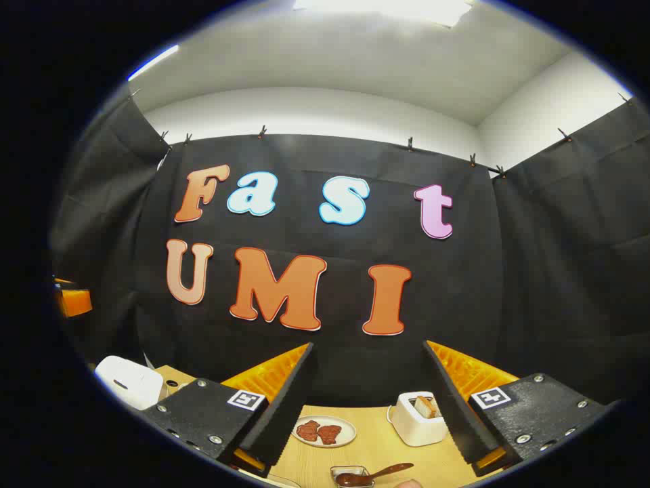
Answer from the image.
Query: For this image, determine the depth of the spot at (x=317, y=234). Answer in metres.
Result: Around 0.828m.
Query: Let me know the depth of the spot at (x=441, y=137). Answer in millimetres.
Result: Around 1524mm.
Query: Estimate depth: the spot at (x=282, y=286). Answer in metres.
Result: Around 0.780m.
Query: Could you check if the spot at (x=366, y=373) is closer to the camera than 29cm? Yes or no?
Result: No.
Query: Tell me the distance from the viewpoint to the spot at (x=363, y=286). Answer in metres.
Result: Around 0.770m.
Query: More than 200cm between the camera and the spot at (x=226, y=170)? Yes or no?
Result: No.
